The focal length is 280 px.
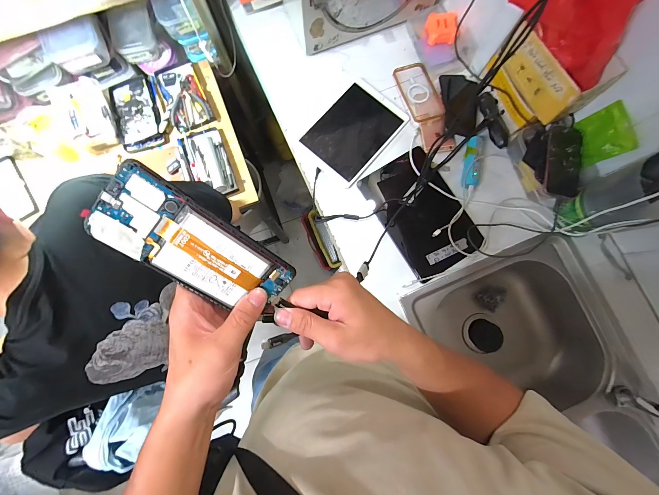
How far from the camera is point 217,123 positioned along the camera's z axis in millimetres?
750

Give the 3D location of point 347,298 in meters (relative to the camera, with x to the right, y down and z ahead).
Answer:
(0.017, 0.046, 0.257)

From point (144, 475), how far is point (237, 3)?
0.914 meters

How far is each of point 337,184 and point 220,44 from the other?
525 mm

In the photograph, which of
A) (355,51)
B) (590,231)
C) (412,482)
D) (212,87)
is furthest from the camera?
(212,87)

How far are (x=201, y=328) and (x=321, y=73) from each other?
673 mm

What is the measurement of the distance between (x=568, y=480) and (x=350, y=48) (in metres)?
0.825

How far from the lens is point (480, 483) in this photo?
0.656 feet

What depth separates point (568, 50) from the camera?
1.490ft

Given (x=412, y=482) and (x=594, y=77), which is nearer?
(x=412, y=482)

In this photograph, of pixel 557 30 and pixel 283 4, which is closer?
pixel 557 30

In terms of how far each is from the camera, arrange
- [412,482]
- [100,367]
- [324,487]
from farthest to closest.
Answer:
1. [100,367]
2. [324,487]
3. [412,482]

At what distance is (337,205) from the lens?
0.653m

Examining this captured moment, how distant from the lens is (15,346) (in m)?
0.395

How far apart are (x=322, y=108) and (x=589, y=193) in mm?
582

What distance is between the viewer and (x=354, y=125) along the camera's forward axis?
2.194ft

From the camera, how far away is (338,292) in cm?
25.8

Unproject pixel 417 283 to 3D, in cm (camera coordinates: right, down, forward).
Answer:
(19.7, 8.1, 62.3)

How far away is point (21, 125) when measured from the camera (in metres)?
0.681

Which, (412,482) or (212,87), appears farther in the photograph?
(212,87)

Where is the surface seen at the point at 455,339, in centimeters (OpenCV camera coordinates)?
(34.5, 25.2, 76.5)

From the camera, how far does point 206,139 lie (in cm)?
73.6

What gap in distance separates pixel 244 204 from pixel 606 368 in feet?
2.934
